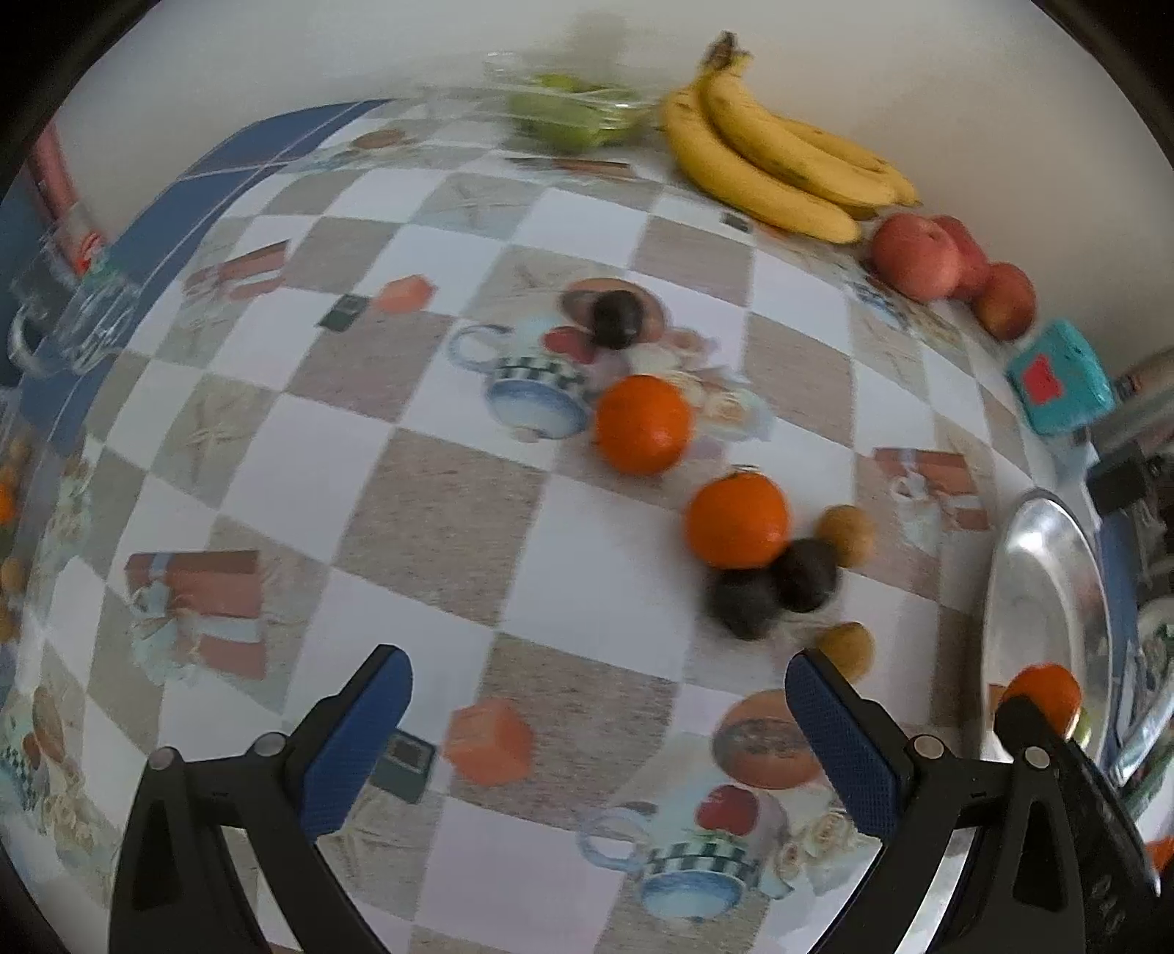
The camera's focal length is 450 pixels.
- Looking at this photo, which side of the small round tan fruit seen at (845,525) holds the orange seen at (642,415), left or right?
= left
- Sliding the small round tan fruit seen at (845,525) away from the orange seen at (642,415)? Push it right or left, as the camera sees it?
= right
